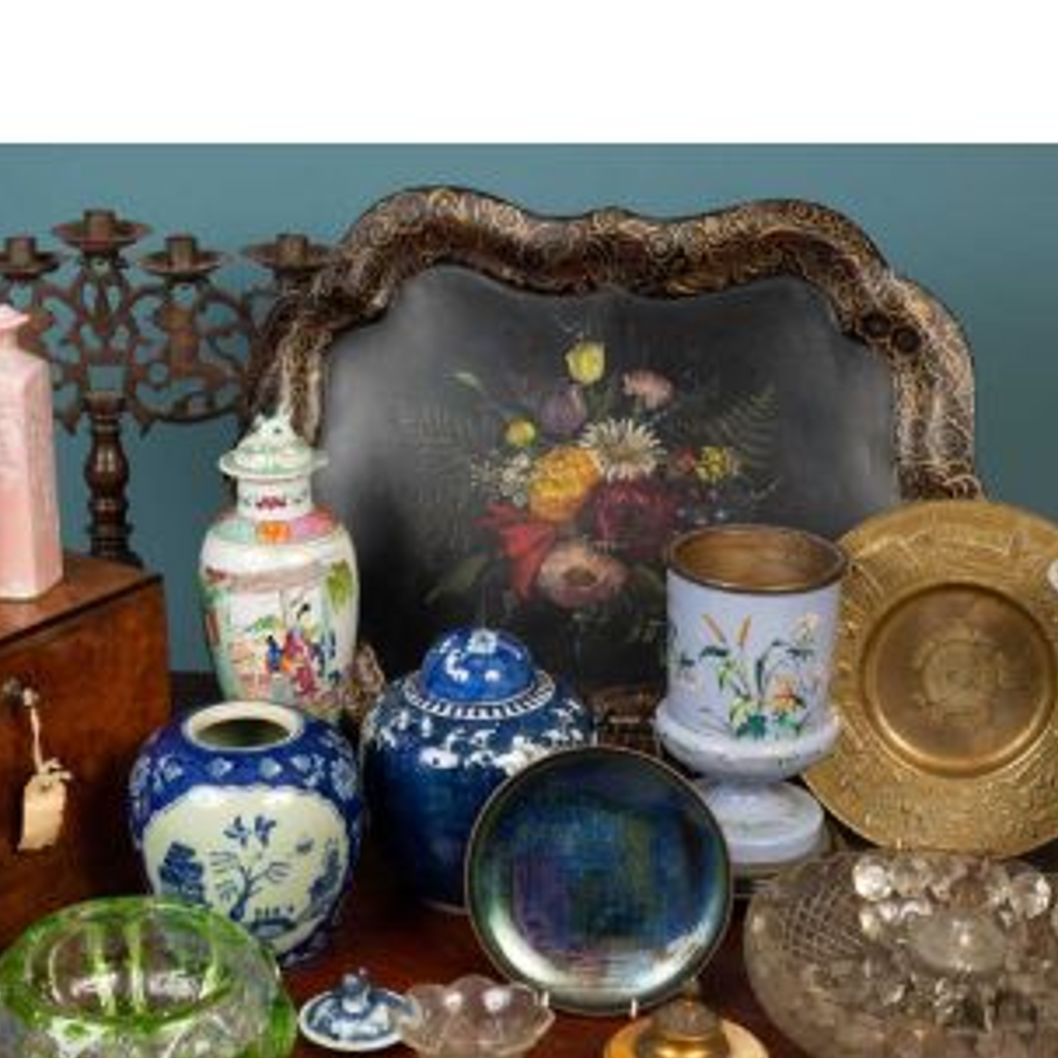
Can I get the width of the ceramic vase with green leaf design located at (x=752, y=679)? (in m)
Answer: around 0.119m
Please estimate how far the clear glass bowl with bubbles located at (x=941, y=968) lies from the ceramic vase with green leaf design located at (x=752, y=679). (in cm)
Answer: around 25.7cm
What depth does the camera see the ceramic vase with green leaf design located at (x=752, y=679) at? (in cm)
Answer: around 265.8cm
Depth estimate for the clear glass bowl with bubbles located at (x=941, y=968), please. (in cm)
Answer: around 256.9cm
